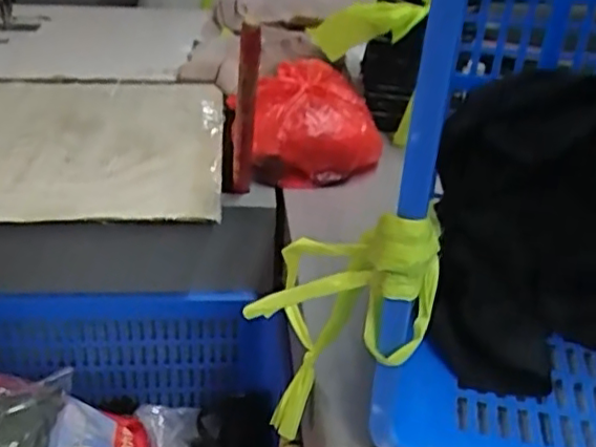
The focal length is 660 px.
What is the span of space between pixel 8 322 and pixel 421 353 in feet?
1.939

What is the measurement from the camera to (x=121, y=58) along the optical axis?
1.301 m

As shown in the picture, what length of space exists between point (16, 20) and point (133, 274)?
826 millimetres

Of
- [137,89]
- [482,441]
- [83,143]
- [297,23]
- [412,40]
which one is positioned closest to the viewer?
[482,441]

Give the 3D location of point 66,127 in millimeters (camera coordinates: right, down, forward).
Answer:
(-337, -140, 959)

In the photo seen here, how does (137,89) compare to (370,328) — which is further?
(137,89)

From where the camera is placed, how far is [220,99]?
1073mm

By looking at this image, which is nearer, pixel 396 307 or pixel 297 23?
pixel 396 307

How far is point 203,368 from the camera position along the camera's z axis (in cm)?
93.1

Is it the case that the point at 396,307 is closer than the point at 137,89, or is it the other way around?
the point at 396,307

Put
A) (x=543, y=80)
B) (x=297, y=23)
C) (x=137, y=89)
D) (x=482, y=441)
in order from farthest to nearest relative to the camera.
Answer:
(x=297, y=23), (x=137, y=89), (x=543, y=80), (x=482, y=441)

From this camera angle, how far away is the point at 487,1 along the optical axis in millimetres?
687

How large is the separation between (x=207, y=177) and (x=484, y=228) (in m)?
0.372

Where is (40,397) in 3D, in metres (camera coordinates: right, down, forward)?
(-0.333, 0.224, 0.851)

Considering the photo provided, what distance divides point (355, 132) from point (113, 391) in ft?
1.618

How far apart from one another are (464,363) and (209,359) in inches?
17.85

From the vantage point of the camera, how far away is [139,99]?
108.5 cm

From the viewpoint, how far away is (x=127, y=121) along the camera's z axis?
0.996 metres

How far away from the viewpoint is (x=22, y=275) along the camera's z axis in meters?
0.872

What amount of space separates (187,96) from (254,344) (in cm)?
43.4

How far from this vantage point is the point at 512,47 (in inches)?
30.35

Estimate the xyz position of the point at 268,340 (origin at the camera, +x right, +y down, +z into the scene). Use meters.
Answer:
(-0.041, 0.159, 0.898)

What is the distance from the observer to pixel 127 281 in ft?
2.847
